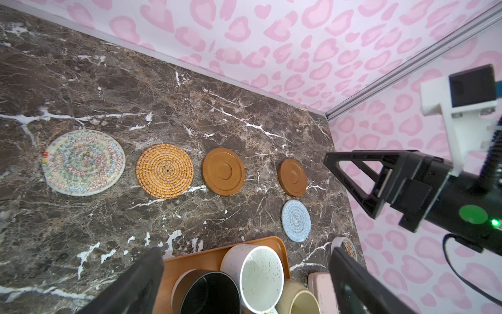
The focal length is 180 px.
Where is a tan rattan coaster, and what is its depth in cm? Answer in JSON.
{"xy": [164, 166], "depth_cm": 35.5}
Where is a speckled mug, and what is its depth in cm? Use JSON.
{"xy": [257, 257], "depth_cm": 35.0}
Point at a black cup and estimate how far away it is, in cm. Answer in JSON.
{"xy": [206, 292], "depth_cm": 31.5}
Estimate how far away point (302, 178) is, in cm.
54.8
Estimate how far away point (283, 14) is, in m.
0.410
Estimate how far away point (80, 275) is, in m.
0.252
